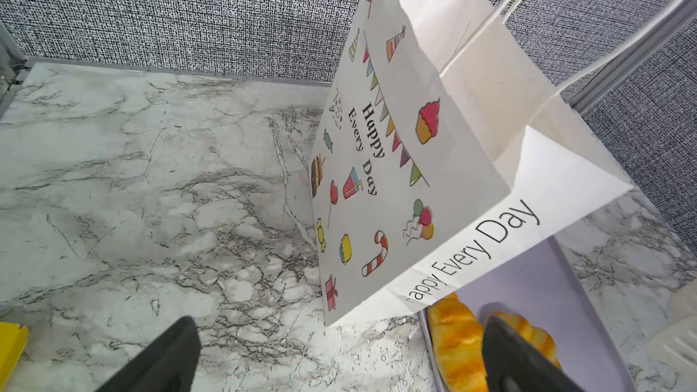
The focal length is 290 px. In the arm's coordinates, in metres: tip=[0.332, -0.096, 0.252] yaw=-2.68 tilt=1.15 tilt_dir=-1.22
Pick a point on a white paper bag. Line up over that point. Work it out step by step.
White paper bag: at (453, 172)
Where the gripper would land: (273, 387)
Offset right in the image ≈ 0.061 m
Offset up in the image ≈ 0.070 m
Image right, in the arm's axes = (cos(yaw), sin(yaw)) = (cos(-2.68), sin(-2.68)) = (-0.895, -0.445)
Image up, in the arm's axes = (-sin(yaw), cos(yaw)) = (0.445, -0.895)
Move = offset right × image right + offset up × image up = 0.061 × (-0.895, -0.445) + 0.070 × (0.445, -0.895) = (-0.023, -0.090) m
Goal = tip + move = (0.332, -0.096) + (-0.023, -0.090) = (0.309, -0.186) m
Distance to move = √((-0.023)² + (-0.090)²) = 0.093 m
Lined up already (within 0.02 m)? 0.093 ≥ 0.02, so no
